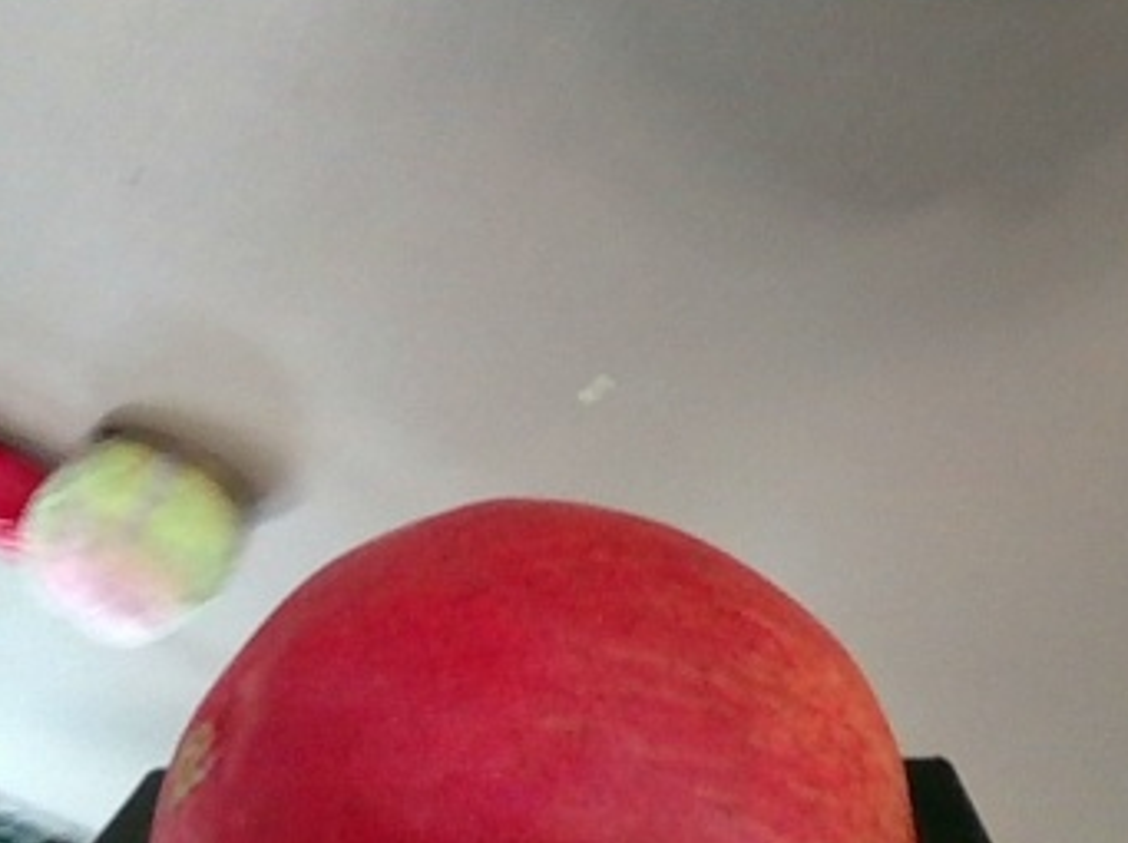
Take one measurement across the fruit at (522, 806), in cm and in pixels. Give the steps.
Real size ≈ 7.3 cm
Edge pixels: (160, 806), (908, 806)
Size in pixels = 908 - 160 = 748 px
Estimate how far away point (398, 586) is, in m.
0.13
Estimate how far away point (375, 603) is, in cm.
12.4
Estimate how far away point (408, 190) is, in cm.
32.1
